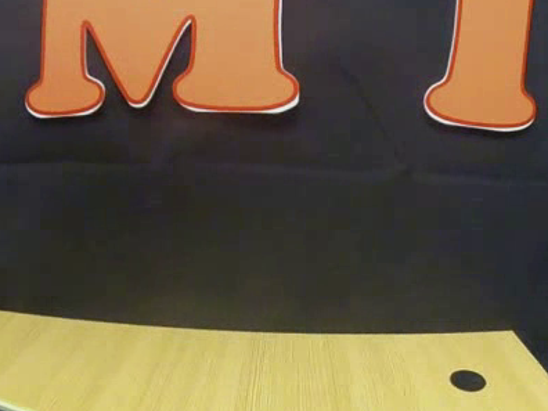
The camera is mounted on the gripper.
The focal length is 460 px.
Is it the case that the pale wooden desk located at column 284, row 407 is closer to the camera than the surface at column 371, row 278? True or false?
true
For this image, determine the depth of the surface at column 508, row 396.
48.3 centimeters
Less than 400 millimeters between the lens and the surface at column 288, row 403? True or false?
false
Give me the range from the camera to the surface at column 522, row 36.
46.4 centimeters
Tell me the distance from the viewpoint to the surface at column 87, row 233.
60.3 centimeters
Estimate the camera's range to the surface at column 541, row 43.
46.5 centimeters
